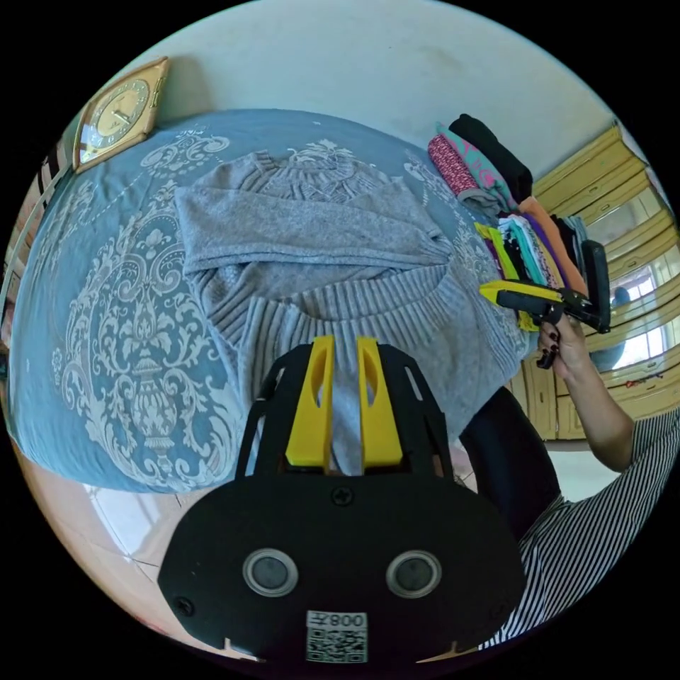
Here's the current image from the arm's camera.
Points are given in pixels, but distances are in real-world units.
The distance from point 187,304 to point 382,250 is 324 millimetres.
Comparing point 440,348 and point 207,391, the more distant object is point 440,348.
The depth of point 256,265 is 251 millimetres.
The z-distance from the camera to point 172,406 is 191 millimetres.
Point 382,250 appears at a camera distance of 322 millimetres.
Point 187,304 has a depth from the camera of 227 millimetres.
